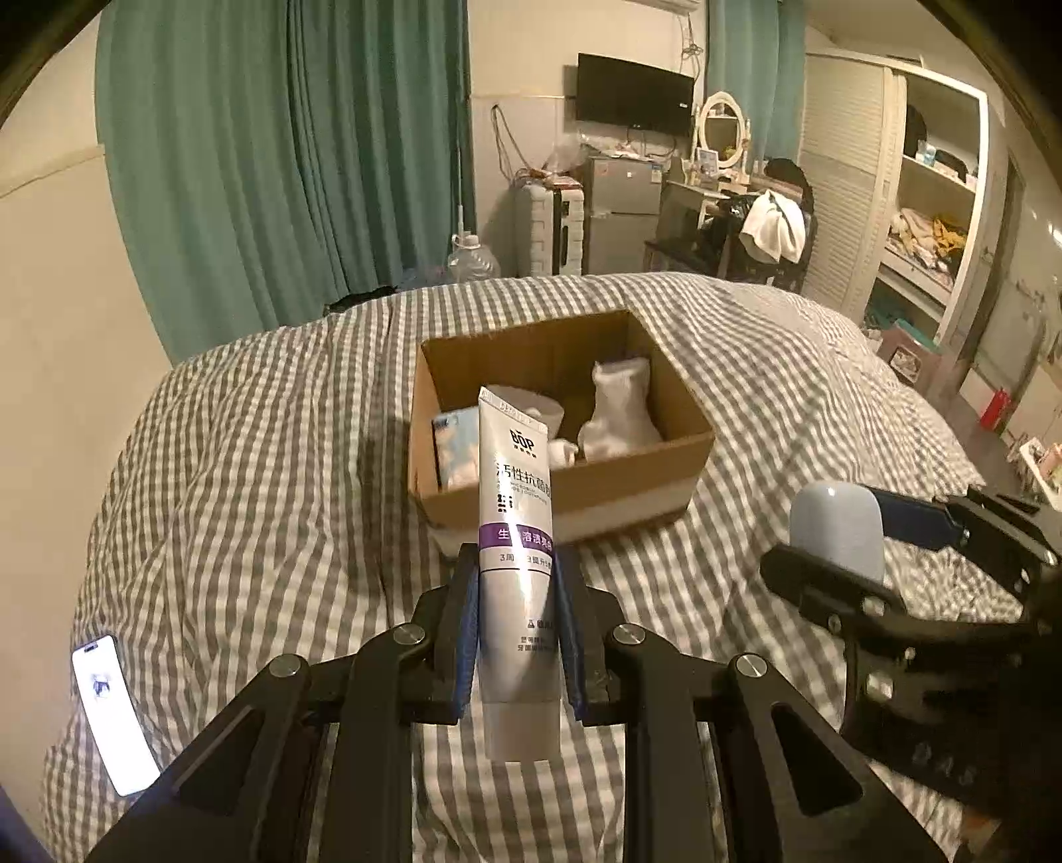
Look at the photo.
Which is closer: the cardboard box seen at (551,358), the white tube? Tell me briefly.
The closer one is the white tube.

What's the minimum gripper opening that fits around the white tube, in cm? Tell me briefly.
1.9 centimeters wide.

